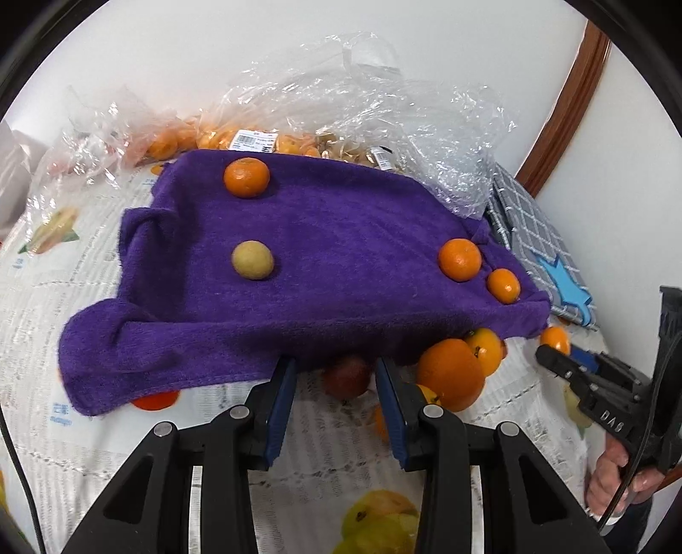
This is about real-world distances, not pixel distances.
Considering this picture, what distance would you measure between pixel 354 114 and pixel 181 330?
363 millimetres

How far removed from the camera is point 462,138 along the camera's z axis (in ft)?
0.916

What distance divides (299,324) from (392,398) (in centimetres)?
4.9

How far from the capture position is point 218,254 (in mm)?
165

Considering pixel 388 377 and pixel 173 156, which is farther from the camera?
pixel 173 156

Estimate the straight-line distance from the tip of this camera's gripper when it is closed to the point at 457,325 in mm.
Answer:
74

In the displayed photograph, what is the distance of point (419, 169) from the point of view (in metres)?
0.300

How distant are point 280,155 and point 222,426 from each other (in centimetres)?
24.9

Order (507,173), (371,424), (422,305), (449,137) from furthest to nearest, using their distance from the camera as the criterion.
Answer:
(507,173), (449,137), (422,305), (371,424)

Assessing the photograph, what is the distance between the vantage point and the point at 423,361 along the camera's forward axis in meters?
0.128

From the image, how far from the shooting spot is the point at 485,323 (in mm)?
159

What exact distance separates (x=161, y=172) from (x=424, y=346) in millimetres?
304

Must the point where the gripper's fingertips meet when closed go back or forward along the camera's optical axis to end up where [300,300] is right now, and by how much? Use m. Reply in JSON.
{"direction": "forward", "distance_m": 0.029}

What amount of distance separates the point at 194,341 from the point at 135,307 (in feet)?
0.109

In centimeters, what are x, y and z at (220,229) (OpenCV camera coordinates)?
(-9.0, -5.1, 18.3)

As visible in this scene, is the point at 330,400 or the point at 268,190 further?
the point at 268,190

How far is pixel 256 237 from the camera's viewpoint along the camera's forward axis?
18.7 cm

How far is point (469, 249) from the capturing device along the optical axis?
210 millimetres

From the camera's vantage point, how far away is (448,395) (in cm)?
11.2

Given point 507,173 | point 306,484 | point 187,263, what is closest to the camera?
point 306,484

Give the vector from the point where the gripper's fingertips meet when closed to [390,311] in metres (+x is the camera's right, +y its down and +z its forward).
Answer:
(0.036, -0.024, 0.046)

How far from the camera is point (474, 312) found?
5.90 inches

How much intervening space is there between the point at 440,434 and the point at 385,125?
1.196 feet

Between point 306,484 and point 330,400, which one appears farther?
point 330,400

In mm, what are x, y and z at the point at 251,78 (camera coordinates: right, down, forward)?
(-124, -312, 264)

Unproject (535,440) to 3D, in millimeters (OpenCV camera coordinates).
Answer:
(151, 111, 135)

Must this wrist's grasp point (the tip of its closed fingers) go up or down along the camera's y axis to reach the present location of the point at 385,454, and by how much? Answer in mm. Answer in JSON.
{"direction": "down", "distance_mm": 46}
